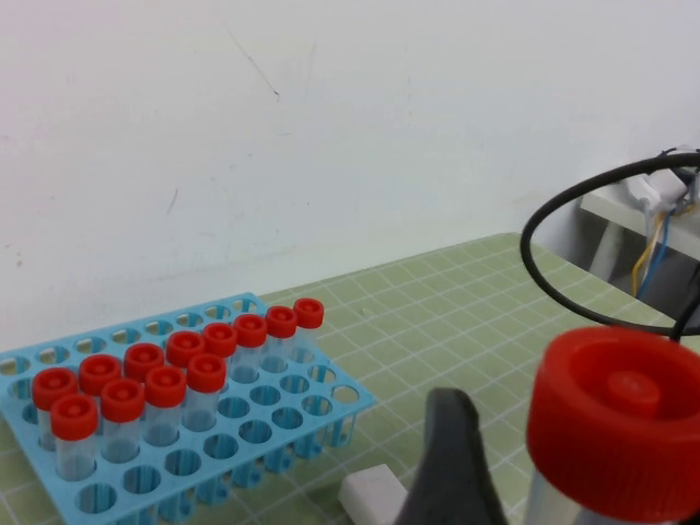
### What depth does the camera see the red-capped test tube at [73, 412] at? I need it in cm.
I'd say 47.7 cm.

